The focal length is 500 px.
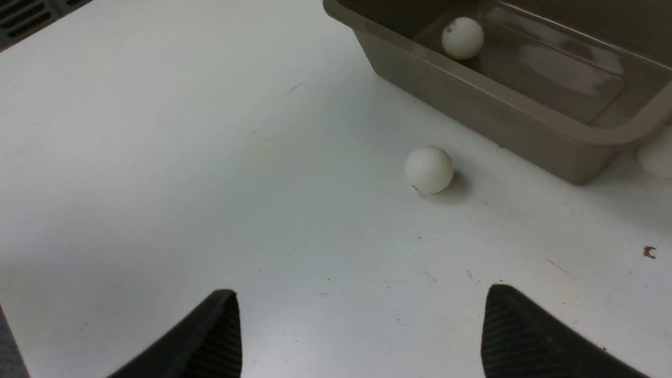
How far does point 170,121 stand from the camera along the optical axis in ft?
1.82

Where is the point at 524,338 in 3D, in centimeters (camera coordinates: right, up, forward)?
(3.6, -2.8, 9.4)

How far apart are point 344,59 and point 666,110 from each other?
1.088ft

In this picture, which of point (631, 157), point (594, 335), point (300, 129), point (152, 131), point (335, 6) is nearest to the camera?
point (594, 335)

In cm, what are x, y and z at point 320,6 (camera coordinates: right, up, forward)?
(-2.0, 23.1, 64.0)

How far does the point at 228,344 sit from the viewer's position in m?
0.11

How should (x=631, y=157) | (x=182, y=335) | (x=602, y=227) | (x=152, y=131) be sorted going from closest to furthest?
1. (x=182, y=335)
2. (x=602, y=227)
3. (x=631, y=157)
4. (x=152, y=131)

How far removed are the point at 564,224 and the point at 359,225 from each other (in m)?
0.16

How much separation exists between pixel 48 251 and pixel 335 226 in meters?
0.27

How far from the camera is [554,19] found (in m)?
0.52

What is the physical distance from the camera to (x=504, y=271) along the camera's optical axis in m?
0.37

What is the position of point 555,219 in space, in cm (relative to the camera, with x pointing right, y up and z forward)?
(17.1, -2.4, 38.9)

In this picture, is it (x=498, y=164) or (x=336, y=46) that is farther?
(x=336, y=46)

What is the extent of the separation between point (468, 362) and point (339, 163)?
0.21 meters

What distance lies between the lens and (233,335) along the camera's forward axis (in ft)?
0.37

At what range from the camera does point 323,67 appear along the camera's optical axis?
0.56 m

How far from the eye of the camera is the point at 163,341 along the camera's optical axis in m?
0.09

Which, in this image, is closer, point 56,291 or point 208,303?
point 208,303

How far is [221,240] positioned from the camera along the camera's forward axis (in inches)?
17.28

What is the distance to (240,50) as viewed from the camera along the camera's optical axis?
2.013ft

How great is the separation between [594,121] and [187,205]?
374mm

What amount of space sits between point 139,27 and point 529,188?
0.56 meters

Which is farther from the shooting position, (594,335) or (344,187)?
(344,187)
